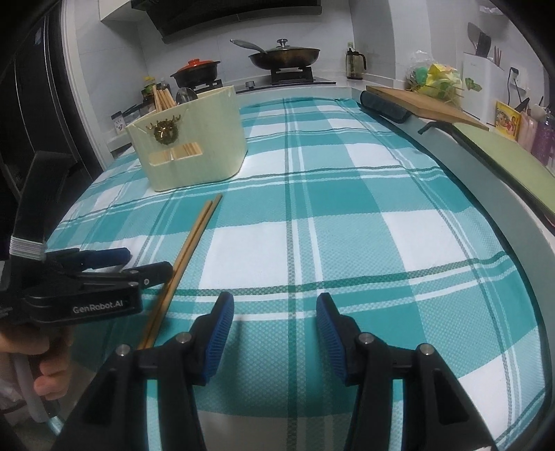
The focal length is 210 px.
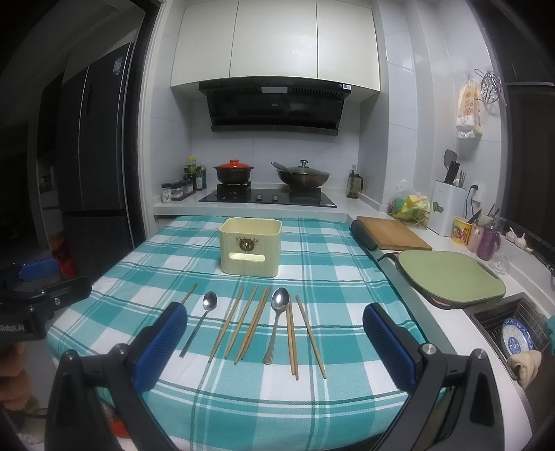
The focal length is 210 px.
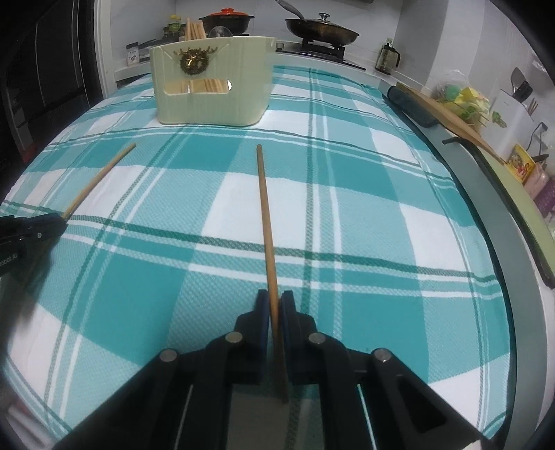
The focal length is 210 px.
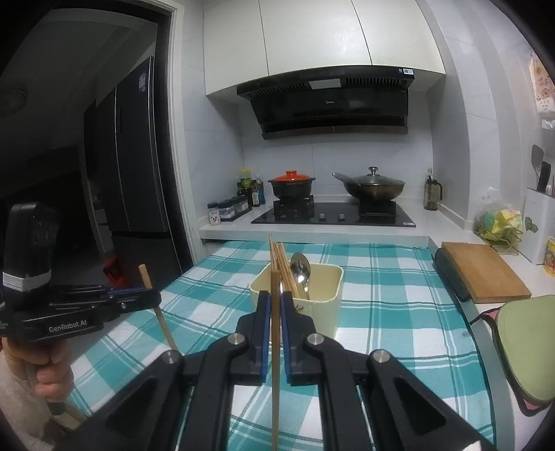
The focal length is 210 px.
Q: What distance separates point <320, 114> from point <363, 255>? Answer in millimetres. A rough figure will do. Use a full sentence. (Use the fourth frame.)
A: From point <320, 114> to point <363, 255> it is 803 mm.
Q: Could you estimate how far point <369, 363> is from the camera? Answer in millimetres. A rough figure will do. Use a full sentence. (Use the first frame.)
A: As far as I can tell, point <369, 363> is 62 mm from the camera.
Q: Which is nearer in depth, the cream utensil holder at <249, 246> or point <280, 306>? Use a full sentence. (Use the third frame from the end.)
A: The cream utensil holder at <249, 246> and point <280, 306> differ in depth, and the closer of them is point <280, 306>.
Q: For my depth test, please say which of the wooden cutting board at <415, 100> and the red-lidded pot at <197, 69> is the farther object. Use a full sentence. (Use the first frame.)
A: Seen from the camera, of the wooden cutting board at <415, 100> and the red-lidded pot at <197, 69> the further one is the red-lidded pot.
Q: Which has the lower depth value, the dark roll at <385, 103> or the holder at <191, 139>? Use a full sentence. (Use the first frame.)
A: Depth-wise, of the dark roll at <385, 103> and the holder at <191, 139>, the nearer is the holder.
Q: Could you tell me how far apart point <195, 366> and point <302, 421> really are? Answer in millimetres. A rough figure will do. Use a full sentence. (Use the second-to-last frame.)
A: Measured in 3D, the distance from point <195, 366> to point <302, 421> is 72 mm.
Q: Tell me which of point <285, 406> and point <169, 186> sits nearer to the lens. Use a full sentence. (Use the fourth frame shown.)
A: Depth-wise, of point <285, 406> and point <169, 186>, the nearer is point <285, 406>.
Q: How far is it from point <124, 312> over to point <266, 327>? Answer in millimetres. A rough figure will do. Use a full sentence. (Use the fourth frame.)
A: Taking depth into account, point <124, 312> and point <266, 327> are 132 mm apart.
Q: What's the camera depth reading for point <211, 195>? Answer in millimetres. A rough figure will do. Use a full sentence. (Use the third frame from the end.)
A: The camera sees point <211, 195> at a depth of 1219 mm.
